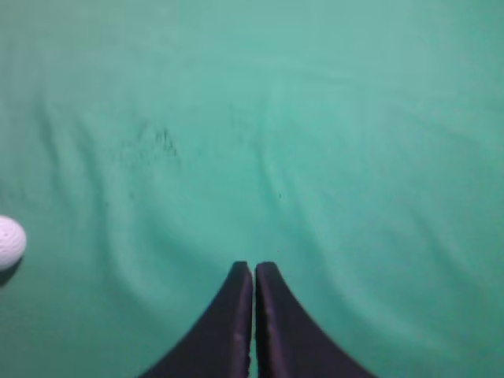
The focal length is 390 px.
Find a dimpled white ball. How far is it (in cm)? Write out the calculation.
Position in the image: (12, 235)
Edge pixels: (13, 220), (13, 265)
Size in pixels = 265 − 220 = 45 px
Real size ≈ 3.3 cm
Distance from the camera = focal length × real size ÷ size in pixels = 390 × 3.3 ÷ 45 = 28.6 cm
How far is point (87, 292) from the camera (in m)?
0.285
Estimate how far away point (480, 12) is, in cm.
40.6
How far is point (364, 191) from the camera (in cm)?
32.1
